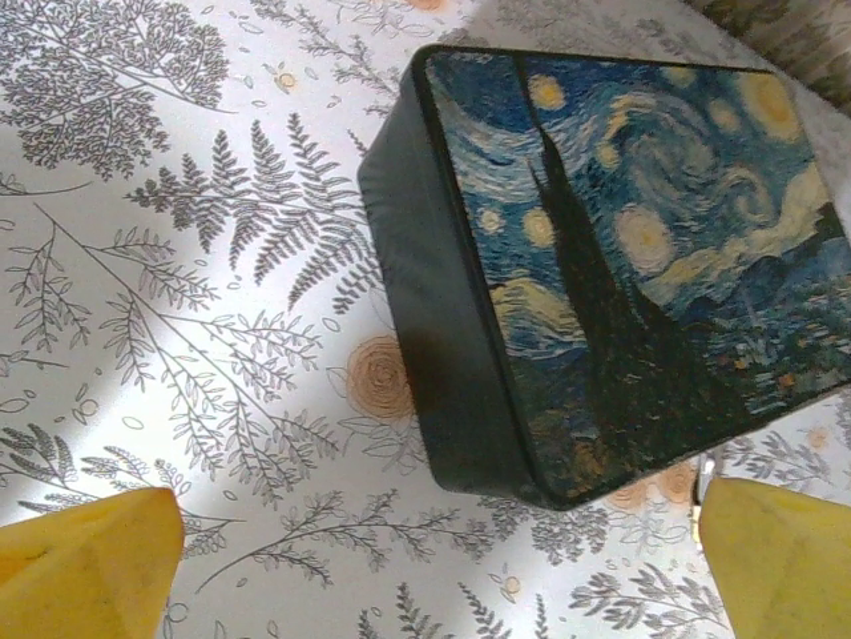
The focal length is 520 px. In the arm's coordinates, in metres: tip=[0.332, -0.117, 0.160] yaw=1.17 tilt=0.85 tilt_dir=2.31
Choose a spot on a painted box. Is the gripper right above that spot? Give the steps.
Painted box: pixel (613, 246)
Spot straight below the gripper: (294, 494)
Gap right in the picture ≈ 0.105 m
Gap up in the picture ≈ 0.095 m
Picture right, in the arm's axes = (cos(yaw), sin(yaw)) = (cos(1.17), sin(1.17)) = (0.390, 0.921)
Picture up, in the arm's axes = (-sin(yaw), cos(yaw)) = (-0.921, 0.390)
Move = gap right * picture right + gap up * picture up = 0.105 * (0.390, 0.921) + 0.095 * (-0.921, 0.390) = (-0.047, 0.134) m
New position = tip + move = (0.332, -0.117) + (-0.047, 0.134) = (0.285, 0.017) m
Length of the move = sqrt((-0.047)^2 + 0.134^2) = 0.142 m
Lined up (within 0.02 m)? 0.142 >= 0.02, so no
